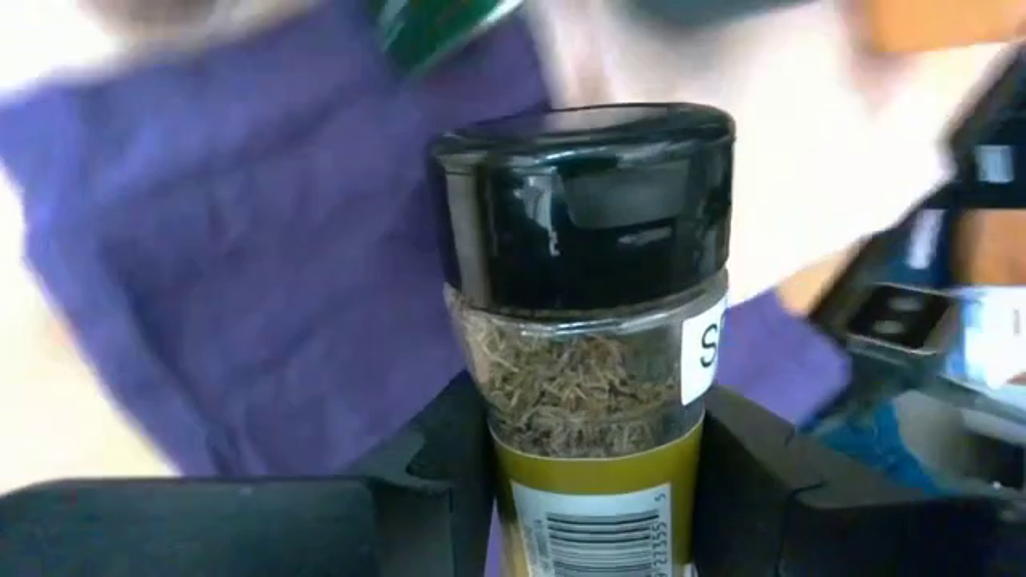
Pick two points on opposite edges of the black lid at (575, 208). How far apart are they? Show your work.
Actual size ~ 3.8 cm
Edge pixels: (443, 221), (730, 195)
Size in pixels = sqrt((730 - 443)**2 + (221 - 195)**2) = 288 px
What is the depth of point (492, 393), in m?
0.077
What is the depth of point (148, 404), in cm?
12.4
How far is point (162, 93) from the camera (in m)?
0.112
